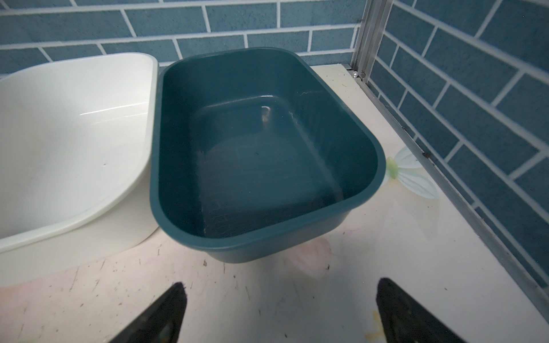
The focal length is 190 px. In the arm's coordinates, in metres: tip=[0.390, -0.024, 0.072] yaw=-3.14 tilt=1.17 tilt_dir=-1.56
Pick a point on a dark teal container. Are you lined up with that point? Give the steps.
Dark teal container: pixel (267, 159)
Where the gripper would land, going straight down: (278, 311)
Error right in the picture ≈ -0.012 m
Error up in the picture ≈ 0.141 m
Picture right, in the arm's axes = (cos(yaw), sin(yaw)) = (cos(-3.14), sin(-3.14)) = (-1.000, -0.002)
Picture up, in the arm's axes = (-sin(yaw), cos(yaw)) = (0.002, -1.000)
Move = error right × picture right + error up × picture up = -0.012 × (-1.000, -0.002) + 0.141 × (0.002, -1.000) = (0.012, -0.141) m
New position = tip + move = (0.390, -0.024) + (0.012, -0.141) = (0.402, -0.165) m
Distance to move = √(0.012² + (-0.141)²) = 0.142 m
Lined up (within 0.02 m)? 0.142 ≥ 0.02, so no
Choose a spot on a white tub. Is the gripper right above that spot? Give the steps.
White tub: pixel (77, 107)
Where the gripper would land, going straight down: (278, 311)
Error right in the picture ≈ -0.268 m
Error up in the picture ≈ 0.213 m
Picture right, in the arm's axes = (cos(yaw), sin(yaw)) = (cos(-3.14), sin(-3.14)) = (-1.000, -0.002)
Picture up, in the arm's axes = (-sin(yaw), cos(yaw)) = (0.002, -1.000)
Move = error right × picture right + error up × picture up = -0.268 × (-1.000, -0.002) + 0.213 × (0.002, -1.000) = (0.268, -0.212) m
New position = tip + move = (0.390, -0.024) + (0.268, -0.212) = (0.658, -0.236) m
Distance to move = √(0.268² + (-0.212)²) = 0.342 m
Lined up (within 0.02 m)? 0.342 ≥ 0.02, so no
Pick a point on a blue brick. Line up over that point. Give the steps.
Blue brick: pixel (507, 150)
Where the gripper would land, going straight down: (278, 311)
Error right in the picture ≈ 0.253 m
Error up in the picture ≈ 0.136 m
Picture right, in the arm's axes = (cos(yaw), sin(yaw)) = (cos(-3.14), sin(-3.14)) = (-1.000, -0.002)
Picture up, in the arm's axes = (-sin(yaw), cos(yaw)) = (0.002, -1.000)
Move = error right × picture right + error up × picture up = 0.253 × (-1.000, -0.002) + 0.136 × (0.002, -1.000) = (-0.253, -0.137) m
New position = tip + move = (0.390, -0.024) + (-0.253, -0.137) = (0.137, -0.161) m
Distance to move = √((-0.253)² + (-0.137)²) = 0.288 m
Lined up before moving (within 0.02 m)? 0.288 ≥ 0.02, so no
